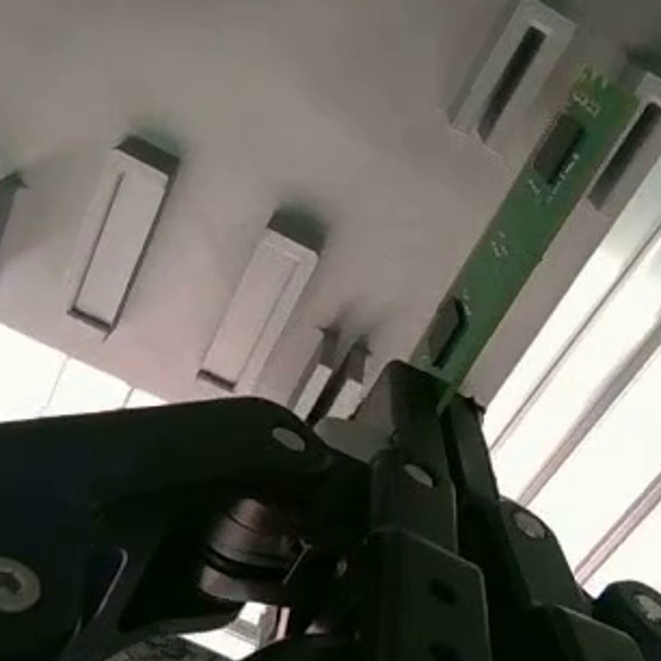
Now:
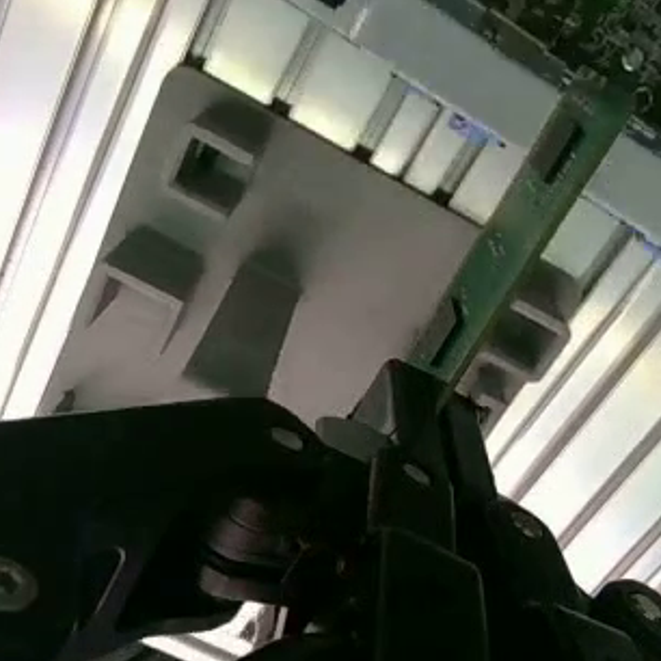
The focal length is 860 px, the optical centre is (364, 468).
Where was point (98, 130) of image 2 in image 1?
out of view
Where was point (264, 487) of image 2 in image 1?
on the gripper
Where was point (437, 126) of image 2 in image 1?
out of view
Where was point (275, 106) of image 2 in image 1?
out of view
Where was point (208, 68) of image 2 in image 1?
out of view
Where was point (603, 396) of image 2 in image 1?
out of view
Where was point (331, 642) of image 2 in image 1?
on the gripper
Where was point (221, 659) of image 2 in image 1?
hidden
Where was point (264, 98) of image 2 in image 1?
out of view
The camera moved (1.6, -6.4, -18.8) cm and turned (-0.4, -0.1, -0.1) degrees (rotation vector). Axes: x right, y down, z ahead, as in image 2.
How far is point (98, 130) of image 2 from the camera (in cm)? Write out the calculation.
Same point in image 1: out of view, so can't triangulate
Depth by eye ~ 37.2 cm
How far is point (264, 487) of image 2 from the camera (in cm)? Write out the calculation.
Same point in image 1: it moves with the camera, so can't triangulate
Depth by eye ~ 11.1 cm
